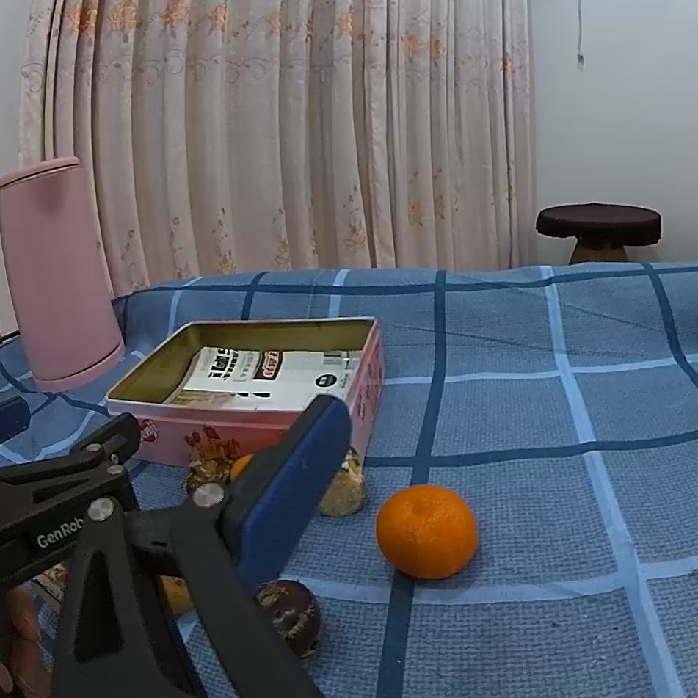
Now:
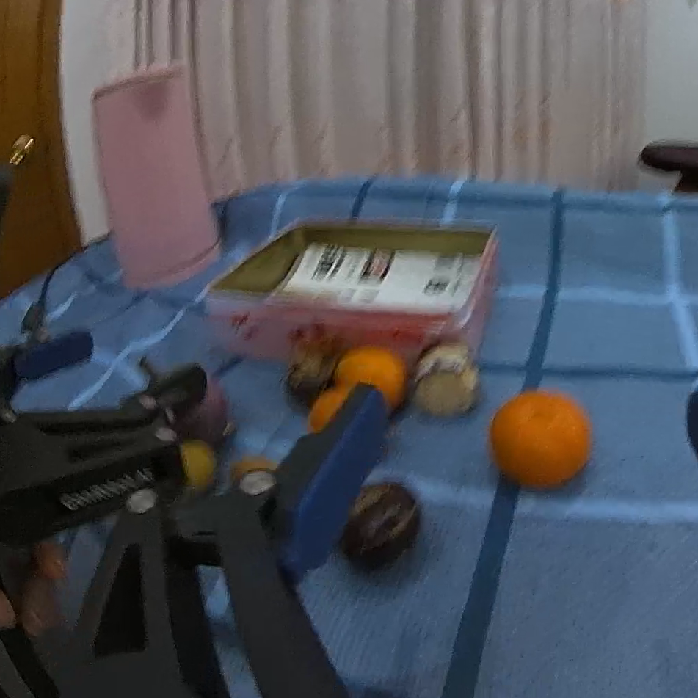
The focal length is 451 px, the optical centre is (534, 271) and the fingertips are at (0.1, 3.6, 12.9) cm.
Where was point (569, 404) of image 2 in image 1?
[451, 496]
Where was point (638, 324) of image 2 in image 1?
[527, 401]
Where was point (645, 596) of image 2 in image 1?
[552, 672]
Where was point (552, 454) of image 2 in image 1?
[438, 547]
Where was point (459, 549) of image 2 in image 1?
[363, 642]
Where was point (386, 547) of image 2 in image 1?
[292, 642]
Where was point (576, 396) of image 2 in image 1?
[463, 484]
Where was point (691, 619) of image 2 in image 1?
[603, 690]
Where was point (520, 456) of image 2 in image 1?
[407, 551]
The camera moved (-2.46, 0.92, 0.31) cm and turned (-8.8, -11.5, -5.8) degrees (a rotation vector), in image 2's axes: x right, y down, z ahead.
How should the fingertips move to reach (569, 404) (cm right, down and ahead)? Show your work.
Match in image 1: (451, 496)
Lens distortion: too large to triangulate
Depth ≈ 20.2 cm
Right of the camera ≈ 1.6 cm
Down from the camera ≈ 6.2 cm
Offset = (right, down, depth) - fingertips = (1.6, 6.2, 20.2) - (0.1, 3.6, 12.9) = (1.5, 2.6, 7.3) cm
Is that point where the fingertips would close? no
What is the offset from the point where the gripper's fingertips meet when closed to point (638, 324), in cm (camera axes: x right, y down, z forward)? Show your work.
Match in image 1: (527, 401)
Lens distortion: too large to triangulate
Depth ≈ 32.7 cm
Right of the camera ≈ 7.8 cm
Down from the camera ≈ 3.9 cm
Offset = (right, down, depth) - fingertips = (7.8, 3.9, 32.7) - (0.1, 3.6, 12.9) = (7.7, 0.3, 19.8) cm
Is that point where the fingertips would close? no
